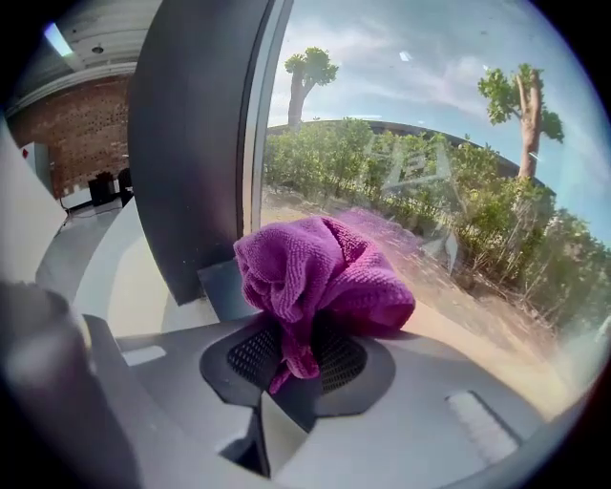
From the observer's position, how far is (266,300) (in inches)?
3.44

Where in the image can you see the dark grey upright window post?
(190, 143)

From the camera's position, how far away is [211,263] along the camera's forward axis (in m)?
0.180

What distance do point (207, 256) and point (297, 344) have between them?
16.0cm

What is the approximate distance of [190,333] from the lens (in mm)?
49

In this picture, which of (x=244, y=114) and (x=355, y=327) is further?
(x=244, y=114)

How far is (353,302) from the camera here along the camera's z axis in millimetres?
76

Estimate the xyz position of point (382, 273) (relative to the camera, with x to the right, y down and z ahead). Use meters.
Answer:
(0.042, 0.018, 0.071)

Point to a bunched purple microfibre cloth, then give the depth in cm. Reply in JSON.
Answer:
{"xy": [320, 271], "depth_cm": 7.4}

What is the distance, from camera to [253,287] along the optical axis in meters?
0.089

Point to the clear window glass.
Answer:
(431, 172)

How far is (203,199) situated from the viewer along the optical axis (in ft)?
0.475

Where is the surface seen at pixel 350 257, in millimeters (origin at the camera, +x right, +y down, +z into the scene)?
(28, 11, 82)

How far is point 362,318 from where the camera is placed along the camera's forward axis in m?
0.076

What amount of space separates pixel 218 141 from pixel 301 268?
161 millimetres

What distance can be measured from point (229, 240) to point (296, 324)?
152 millimetres

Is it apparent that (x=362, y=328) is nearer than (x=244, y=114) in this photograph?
Yes

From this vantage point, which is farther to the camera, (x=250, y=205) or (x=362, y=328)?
(x=250, y=205)

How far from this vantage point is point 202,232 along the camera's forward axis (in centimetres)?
15.9
